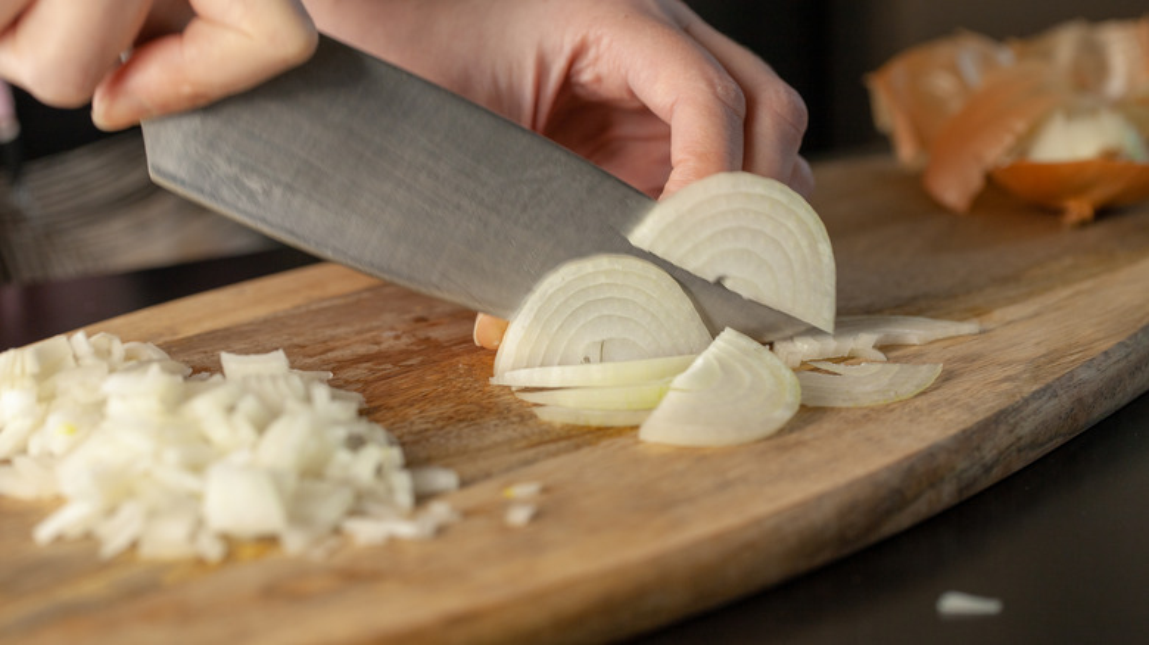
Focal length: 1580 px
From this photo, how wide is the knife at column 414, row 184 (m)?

0.052

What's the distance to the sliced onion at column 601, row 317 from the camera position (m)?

0.421

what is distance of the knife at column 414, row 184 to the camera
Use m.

0.423

